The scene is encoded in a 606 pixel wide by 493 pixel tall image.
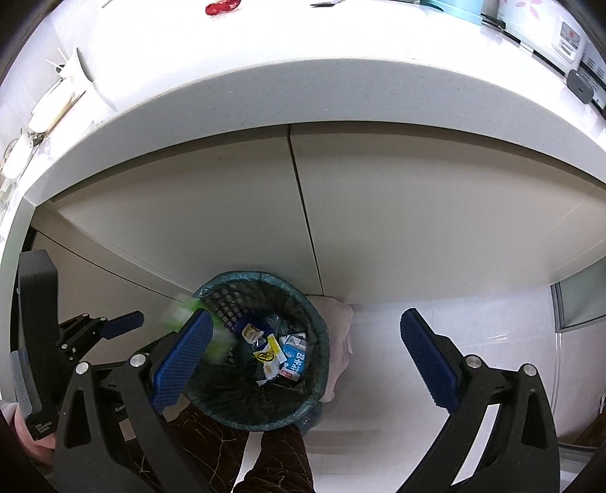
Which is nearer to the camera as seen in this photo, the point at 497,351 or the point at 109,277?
the point at 109,277

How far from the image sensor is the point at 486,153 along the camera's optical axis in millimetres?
131

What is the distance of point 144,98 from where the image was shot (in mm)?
92

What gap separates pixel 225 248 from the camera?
1.100ft

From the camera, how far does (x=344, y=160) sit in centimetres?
16.5

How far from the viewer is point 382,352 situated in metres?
0.772

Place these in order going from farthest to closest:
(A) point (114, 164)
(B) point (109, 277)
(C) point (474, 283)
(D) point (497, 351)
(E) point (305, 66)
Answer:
(D) point (497, 351) > (C) point (474, 283) > (B) point (109, 277) > (A) point (114, 164) > (E) point (305, 66)

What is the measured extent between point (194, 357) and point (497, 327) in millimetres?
1117

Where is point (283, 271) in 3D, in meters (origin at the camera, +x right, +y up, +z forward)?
(-0.045, -0.044, 0.424)

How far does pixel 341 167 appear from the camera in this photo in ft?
0.563

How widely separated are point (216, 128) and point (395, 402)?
3.126ft

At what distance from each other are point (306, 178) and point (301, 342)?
422 millimetres

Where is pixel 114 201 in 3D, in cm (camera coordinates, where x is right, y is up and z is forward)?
(-23.5, 5.6, 20.8)

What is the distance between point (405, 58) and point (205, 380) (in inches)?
20.15

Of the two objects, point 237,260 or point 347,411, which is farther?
point 347,411

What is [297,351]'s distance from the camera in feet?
1.612

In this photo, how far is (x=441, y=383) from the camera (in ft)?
0.206

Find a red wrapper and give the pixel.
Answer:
(222, 7)
